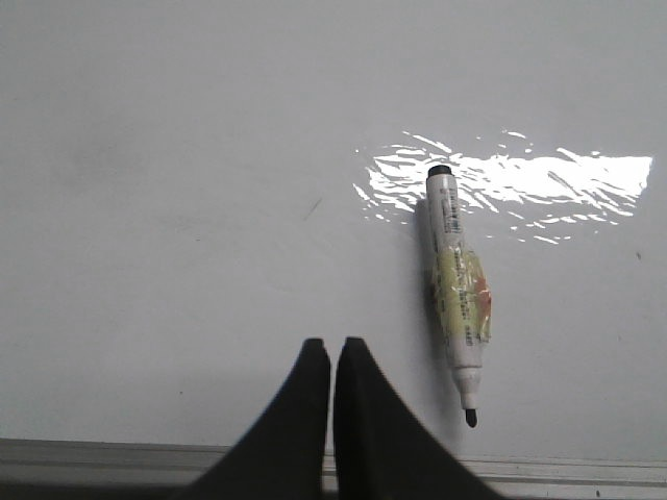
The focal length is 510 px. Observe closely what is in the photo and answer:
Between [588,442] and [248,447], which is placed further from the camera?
[588,442]

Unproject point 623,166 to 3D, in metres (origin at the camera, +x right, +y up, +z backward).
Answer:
(0.170, 0.037, -0.305)

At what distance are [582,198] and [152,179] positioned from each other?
9.77 inches

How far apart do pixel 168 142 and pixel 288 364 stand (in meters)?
0.151

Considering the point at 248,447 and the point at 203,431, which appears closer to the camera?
the point at 248,447

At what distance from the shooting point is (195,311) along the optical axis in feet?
0.889

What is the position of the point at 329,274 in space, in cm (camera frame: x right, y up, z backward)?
(-0.2, -2.5, -28.0)

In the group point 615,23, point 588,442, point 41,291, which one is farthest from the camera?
point 615,23

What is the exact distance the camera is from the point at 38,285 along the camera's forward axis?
10.83 inches

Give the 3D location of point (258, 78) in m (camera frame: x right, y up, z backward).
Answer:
(-0.048, 0.096, -0.330)

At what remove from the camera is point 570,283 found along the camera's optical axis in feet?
0.907

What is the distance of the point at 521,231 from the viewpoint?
0.289m

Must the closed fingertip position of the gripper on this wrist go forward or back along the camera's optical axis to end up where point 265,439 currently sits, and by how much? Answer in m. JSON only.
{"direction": "back", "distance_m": 0.042}

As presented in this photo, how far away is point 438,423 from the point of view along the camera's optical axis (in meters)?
0.250

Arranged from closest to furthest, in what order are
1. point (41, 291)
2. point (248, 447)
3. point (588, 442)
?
1. point (248, 447)
2. point (588, 442)
3. point (41, 291)

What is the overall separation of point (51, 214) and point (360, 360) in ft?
0.831

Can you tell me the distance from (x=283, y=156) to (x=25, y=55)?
182 mm

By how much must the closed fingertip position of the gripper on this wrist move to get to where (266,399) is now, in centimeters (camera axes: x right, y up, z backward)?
(-3.3, -5.1, -13.8)

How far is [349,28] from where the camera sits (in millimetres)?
346

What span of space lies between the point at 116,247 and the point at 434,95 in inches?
8.27

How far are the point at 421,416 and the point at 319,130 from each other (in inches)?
6.78

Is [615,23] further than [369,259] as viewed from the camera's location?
Yes

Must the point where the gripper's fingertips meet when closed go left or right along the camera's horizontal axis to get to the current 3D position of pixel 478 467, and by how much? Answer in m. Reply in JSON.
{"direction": "right", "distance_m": 0.067}

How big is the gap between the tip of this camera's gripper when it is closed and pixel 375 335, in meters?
0.154

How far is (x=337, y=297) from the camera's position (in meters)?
0.275

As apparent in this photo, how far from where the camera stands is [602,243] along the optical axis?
0.939 ft

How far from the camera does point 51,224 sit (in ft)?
0.947
